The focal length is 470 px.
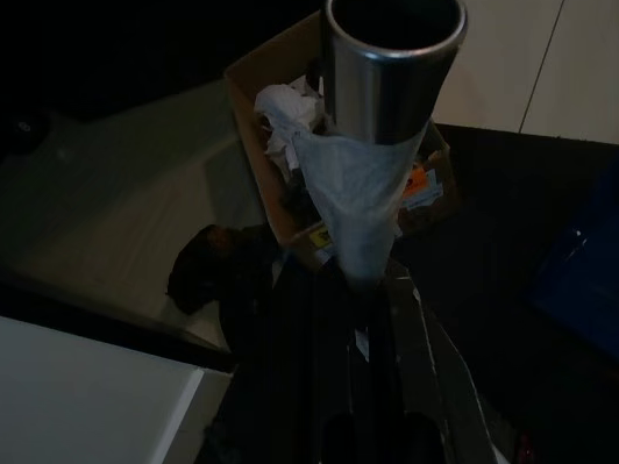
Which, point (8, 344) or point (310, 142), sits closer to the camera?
point (310, 142)

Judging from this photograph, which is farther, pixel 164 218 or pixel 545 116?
pixel 164 218

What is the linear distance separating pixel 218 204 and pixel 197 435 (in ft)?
1.30

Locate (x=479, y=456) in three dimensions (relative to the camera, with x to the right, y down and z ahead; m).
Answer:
(0.022, 0.030, 0.060)

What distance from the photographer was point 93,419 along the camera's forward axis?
0.57 meters

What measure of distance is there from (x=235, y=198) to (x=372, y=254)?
2.657 feet

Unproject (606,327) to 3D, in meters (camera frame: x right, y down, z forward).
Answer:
(0.364, 0.117, 0.551)

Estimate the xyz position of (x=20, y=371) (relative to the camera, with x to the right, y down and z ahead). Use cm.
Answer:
(-30.1, 14.5, 49.3)

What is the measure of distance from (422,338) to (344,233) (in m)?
0.02

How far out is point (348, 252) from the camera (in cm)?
7.0

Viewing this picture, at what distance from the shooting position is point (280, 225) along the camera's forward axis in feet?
2.20

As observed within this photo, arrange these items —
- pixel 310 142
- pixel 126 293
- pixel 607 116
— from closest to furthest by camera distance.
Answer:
pixel 310 142 < pixel 607 116 < pixel 126 293

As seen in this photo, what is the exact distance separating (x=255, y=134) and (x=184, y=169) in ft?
0.73

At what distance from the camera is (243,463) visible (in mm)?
686

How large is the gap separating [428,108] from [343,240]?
0.073 ft

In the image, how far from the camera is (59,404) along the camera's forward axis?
1.755 feet

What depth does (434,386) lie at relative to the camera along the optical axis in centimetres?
6.5

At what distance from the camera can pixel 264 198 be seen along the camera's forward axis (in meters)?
0.68

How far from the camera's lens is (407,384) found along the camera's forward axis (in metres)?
0.07

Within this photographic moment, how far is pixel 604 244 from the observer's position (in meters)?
0.58

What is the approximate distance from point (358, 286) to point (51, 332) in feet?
1.73

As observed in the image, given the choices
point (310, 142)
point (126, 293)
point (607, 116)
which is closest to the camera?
point (310, 142)
